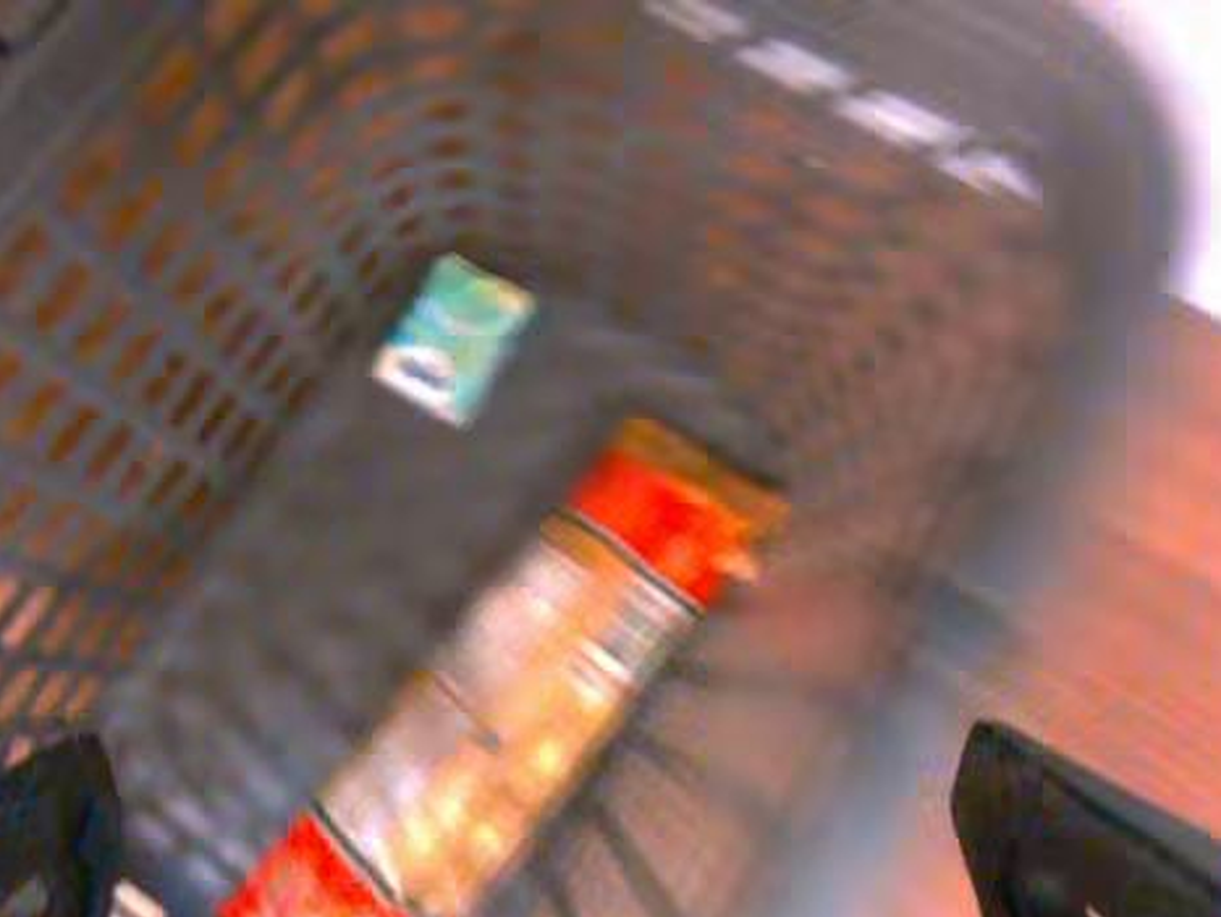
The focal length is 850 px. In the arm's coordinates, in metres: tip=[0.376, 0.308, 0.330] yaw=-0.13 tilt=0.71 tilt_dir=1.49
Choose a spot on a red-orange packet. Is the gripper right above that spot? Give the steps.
Red-orange packet: at (541, 685)
Where the gripper would land: (563, 714)
Offset right in the image: about -0.011 m
Offset up in the image: about 0.012 m
Image right, in the arm's axes = (cos(yaw), sin(yaw)) = (cos(-0.13), sin(-0.13)) = (0.992, -0.130)
Image up, in the arm's axes = (-sin(yaw), cos(yaw)) = (0.130, 0.992)
Move = offset right * image right + offset up * image up = -0.011 * (0.992, -0.130) + 0.012 * (0.130, 0.992) = (-0.009, 0.013) m
Target = tip + move = (0.376, 0.308) + (-0.009, 0.013) = (0.367, 0.321) m
Distance to move = sqrt((-0.009)^2 + 0.013^2) = 0.016 m
Lined up (within 0.02 m)? 0.016 < 0.02, so yes
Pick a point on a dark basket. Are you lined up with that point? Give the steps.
Dark basket: at (17, 472)
Where the gripper would land: (563, 714)
Offset right in the image: about -0.190 m
Offset up in the image: about 0.080 m
Image right, in the arm's axes = (cos(yaw), sin(yaw)) = (cos(-0.13), sin(-0.13)) = (0.992, -0.130)
Image up, in the arm's axes = (-sin(yaw), cos(yaw)) = (0.130, 0.992)
Move = offset right * image right + offset up * image up = -0.190 * (0.992, -0.130) + 0.080 * (0.130, 0.992) = (-0.178, 0.104) m
Target = tip + move = (0.376, 0.308) + (-0.178, 0.104) = (0.198, 0.412) m
Distance to move = sqrt((-0.178)^2 + 0.104^2) = 0.206 m
Lined up (within 0.02 m)? 0.206 >= 0.02, so no
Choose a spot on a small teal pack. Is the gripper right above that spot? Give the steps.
Small teal pack: at (457, 341)
Where the gripper would land: (563, 714)
Offset right in the image: about -0.054 m
Offset up in the image: about 0.177 m
Image right, in the arm's axes = (cos(yaw), sin(yaw)) = (cos(-0.13), sin(-0.13)) = (0.992, -0.130)
Image up, in the arm's axes = (-sin(yaw), cos(yaw)) = (0.130, 0.992)
Move = offset right * image right + offset up * image up = -0.054 * (0.992, -0.130) + 0.177 * (0.130, 0.992) = (-0.031, 0.183) m
Target = tip + move = (0.376, 0.308) + (-0.031, 0.183) = (0.345, 0.491) m
Distance to move = sqrt((-0.031)^2 + 0.183^2) = 0.186 m
Lined up (within 0.02 m)? 0.186 >= 0.02, so no
